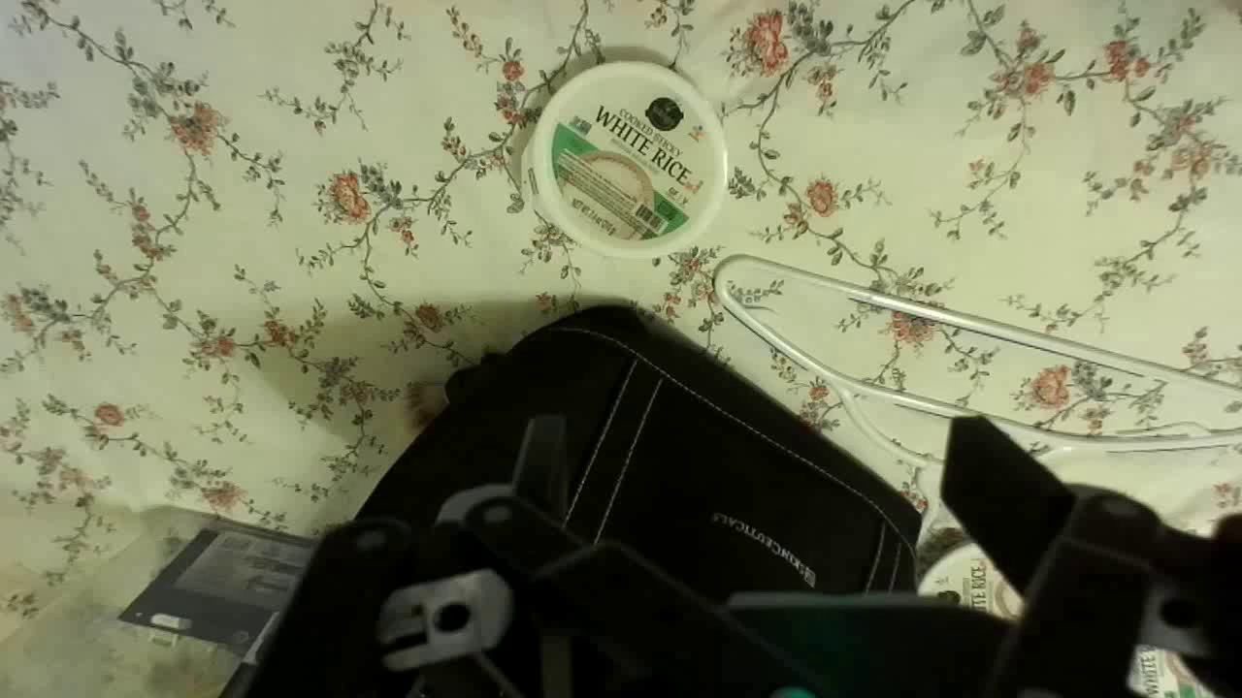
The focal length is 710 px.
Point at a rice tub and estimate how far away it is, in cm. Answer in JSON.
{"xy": [632, 161], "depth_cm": 49.6}
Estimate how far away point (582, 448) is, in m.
0.488
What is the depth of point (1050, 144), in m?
0.475
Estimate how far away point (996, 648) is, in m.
0.089
